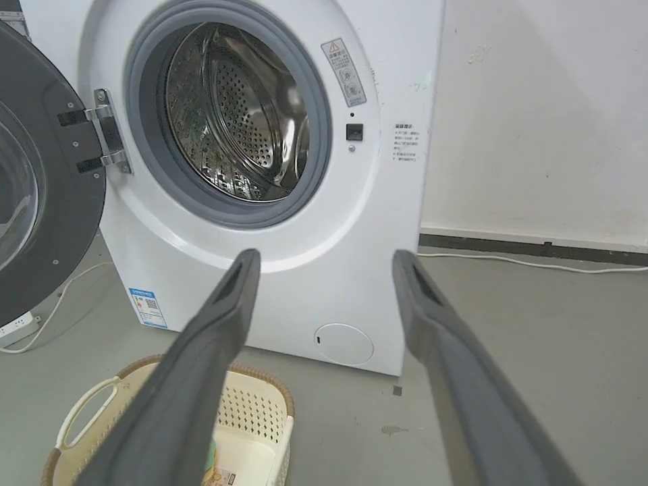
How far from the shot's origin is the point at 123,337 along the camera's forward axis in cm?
78.4

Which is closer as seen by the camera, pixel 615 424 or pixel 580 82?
pixel 615 424

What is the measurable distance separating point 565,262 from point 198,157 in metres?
1.03

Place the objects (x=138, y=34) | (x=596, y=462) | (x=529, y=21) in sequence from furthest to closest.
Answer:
(x=529, y=21) → (x=596, y=462) → (x=138, y=34)

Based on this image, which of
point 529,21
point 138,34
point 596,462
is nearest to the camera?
point 138,34

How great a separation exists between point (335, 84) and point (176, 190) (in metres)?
0.33

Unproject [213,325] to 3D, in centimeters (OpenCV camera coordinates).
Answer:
(-2.7, 2.0, 8.0)

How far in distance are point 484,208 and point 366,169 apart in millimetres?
651

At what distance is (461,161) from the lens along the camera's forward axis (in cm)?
91.8

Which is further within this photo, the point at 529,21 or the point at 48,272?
the point at 529,21

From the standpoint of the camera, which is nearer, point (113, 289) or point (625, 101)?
point (625, 101)

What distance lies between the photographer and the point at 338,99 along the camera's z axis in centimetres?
42.4

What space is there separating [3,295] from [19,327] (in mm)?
460

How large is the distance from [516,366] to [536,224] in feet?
1.51

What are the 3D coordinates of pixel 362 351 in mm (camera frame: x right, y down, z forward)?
(72, 203, 624)

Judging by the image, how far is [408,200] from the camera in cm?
44.6

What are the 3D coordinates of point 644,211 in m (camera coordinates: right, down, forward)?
(0.850, -0.083, 0.860)

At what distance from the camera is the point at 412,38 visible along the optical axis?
35.4 centimetres

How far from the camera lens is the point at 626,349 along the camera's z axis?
69.4 cm

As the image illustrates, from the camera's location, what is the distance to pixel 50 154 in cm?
45.8

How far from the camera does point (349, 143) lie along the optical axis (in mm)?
448

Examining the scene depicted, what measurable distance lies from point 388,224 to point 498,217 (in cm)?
64.8

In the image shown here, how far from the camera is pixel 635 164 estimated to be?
81.3 cm
